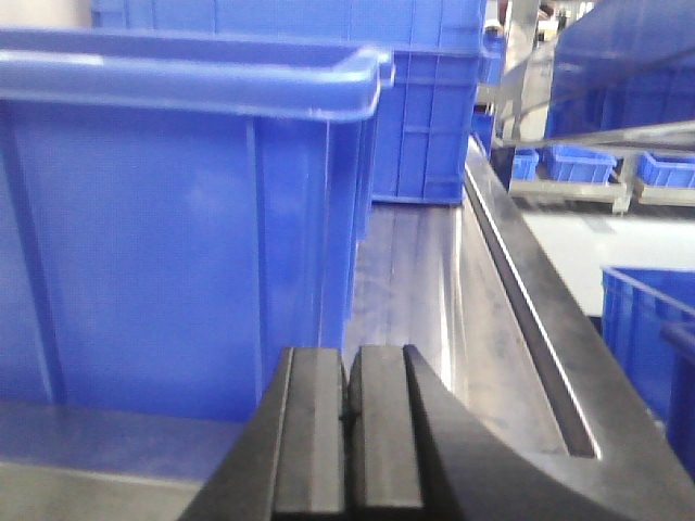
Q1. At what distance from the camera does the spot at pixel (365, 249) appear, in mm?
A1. 495

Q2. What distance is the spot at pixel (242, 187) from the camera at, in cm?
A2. 21.3

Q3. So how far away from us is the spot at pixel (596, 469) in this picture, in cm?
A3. 22.9

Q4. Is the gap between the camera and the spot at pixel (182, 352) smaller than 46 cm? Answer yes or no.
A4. Yes

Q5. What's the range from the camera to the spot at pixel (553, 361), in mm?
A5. 307

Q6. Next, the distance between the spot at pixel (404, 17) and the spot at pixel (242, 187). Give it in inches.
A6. 16.6

